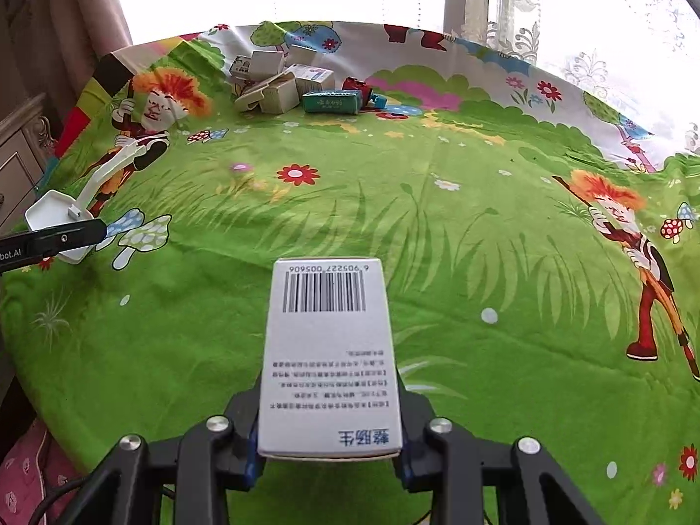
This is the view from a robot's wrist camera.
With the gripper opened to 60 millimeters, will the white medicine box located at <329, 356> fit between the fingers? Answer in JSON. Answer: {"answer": true}
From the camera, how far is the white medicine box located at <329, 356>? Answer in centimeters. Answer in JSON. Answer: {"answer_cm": 8.8}
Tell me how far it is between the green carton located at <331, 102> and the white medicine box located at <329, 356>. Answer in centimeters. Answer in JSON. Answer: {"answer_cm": 34.8}
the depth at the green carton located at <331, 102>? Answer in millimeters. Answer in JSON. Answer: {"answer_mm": 328}
